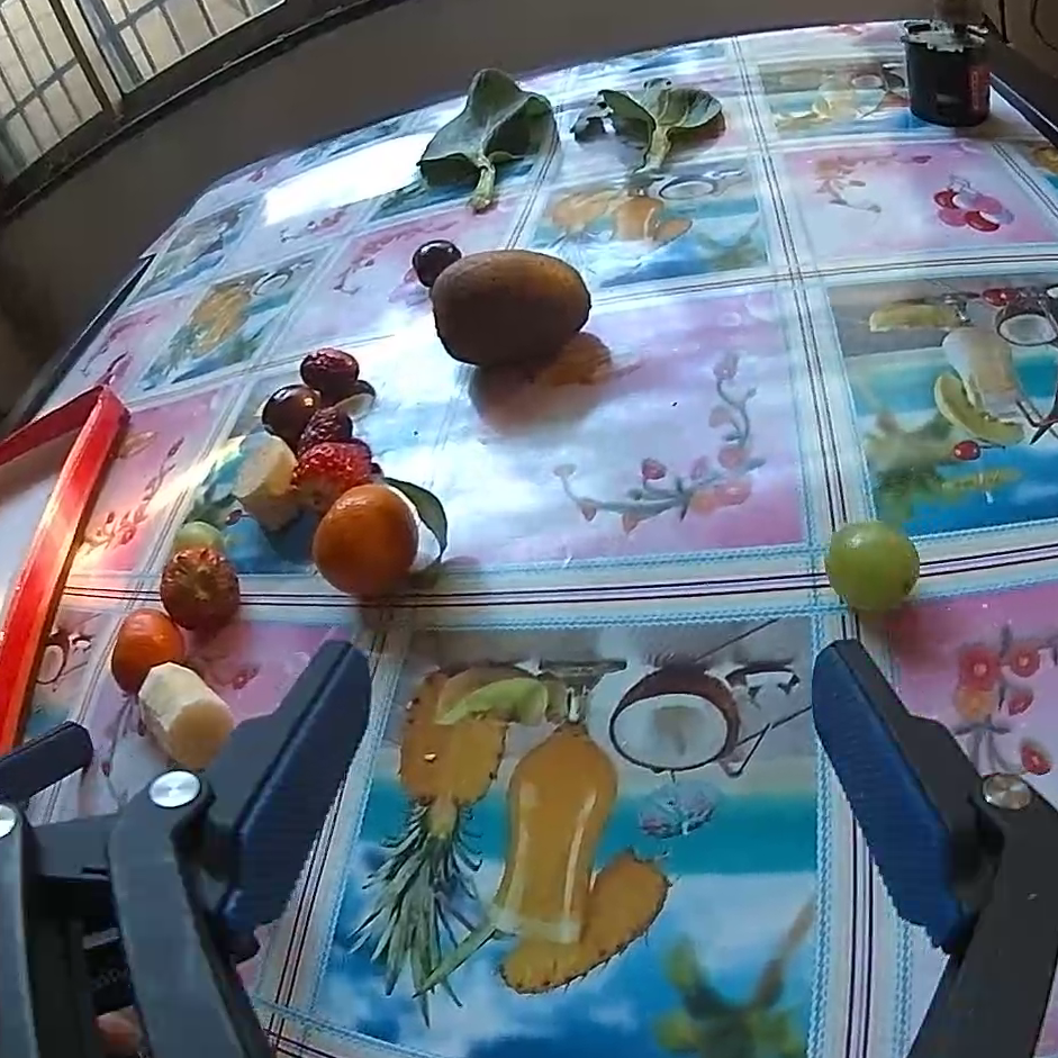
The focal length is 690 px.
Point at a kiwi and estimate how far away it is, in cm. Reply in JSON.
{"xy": [505, 307], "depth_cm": 25.9}
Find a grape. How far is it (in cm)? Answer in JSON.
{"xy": [874, 566], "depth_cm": 16.3}
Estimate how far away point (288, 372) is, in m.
0.333
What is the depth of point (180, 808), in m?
0.065
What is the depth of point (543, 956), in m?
0.131
